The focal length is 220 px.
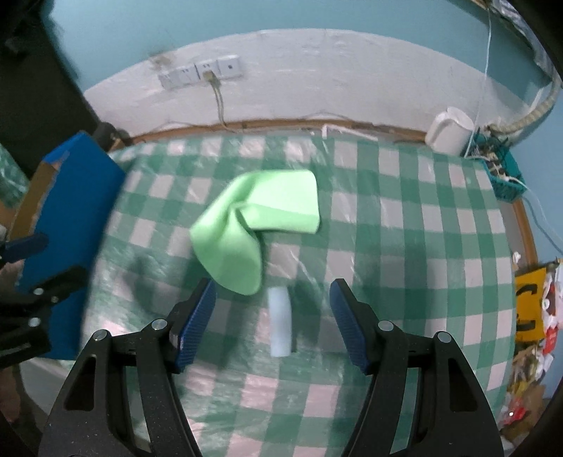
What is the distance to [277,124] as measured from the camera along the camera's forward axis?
0.814 metres

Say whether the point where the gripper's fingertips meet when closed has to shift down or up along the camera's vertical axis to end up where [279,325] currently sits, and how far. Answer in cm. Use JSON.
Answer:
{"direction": "down", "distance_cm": 5.2}

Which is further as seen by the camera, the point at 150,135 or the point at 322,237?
the point at 150,135

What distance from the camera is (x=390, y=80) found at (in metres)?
0.541

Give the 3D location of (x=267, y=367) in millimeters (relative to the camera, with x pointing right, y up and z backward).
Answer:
(-5, -132, -175)

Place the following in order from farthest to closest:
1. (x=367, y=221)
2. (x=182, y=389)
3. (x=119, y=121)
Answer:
(x=119, y=121), (x=367, y=221), (x=182, y=389)

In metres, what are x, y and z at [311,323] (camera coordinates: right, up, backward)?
(0.038, -0.093, -0.193)

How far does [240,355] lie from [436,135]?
0.817 meters

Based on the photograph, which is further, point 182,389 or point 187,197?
point 187,197

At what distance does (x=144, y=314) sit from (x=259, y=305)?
135 mm

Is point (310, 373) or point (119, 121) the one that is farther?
point (119, 121)

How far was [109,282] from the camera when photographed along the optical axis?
21.0cm

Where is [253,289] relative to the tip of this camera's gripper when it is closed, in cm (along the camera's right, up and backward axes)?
(-1.9, -2.6, -8.4)

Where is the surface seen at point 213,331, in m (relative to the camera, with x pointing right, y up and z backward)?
(-0.059, -0.104, -0.196)

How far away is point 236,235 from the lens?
20.9 centimetres

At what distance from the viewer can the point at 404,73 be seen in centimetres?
49.4

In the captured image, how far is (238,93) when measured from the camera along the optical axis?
701mm

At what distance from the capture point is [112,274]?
0.707 ft

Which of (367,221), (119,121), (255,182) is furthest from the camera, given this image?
(119,121)

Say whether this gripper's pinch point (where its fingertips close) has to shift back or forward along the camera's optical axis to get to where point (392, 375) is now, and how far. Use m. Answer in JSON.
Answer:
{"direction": "back", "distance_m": 0.082}

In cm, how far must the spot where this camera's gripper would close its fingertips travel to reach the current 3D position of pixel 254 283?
9.0

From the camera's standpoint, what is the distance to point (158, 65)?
565 mm

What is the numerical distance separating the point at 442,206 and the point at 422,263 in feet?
0.288

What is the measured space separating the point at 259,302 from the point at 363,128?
825 millimetres

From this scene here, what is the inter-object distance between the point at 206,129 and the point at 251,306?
2.896 ft

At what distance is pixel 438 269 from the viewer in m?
0.192

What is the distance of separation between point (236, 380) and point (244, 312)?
0.072m
